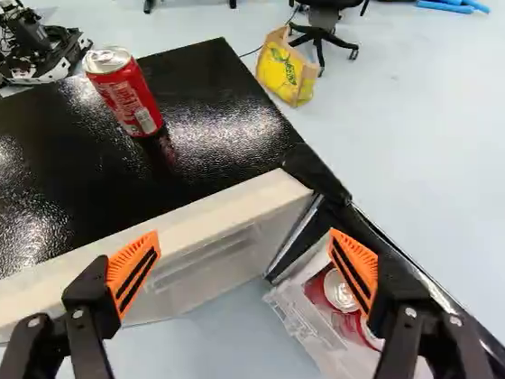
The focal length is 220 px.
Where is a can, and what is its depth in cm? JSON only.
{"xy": [112, 69], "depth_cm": 23.5}
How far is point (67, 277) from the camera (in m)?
0.227
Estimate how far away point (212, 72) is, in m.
0.398
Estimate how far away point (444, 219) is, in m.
1.086
